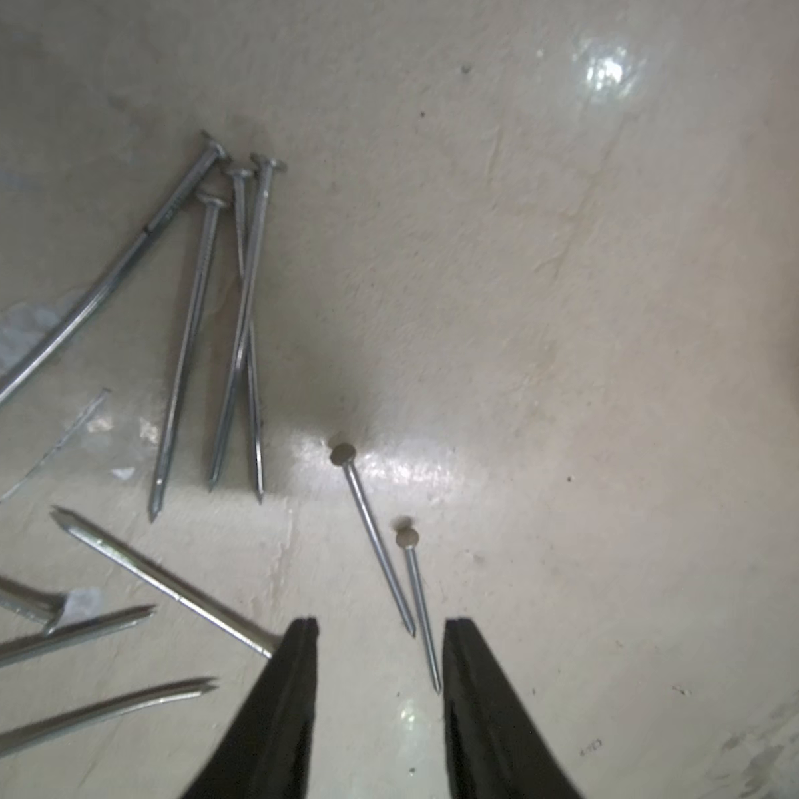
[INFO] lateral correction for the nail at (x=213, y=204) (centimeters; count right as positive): -3.6
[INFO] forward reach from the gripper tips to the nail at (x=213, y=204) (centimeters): 3.4
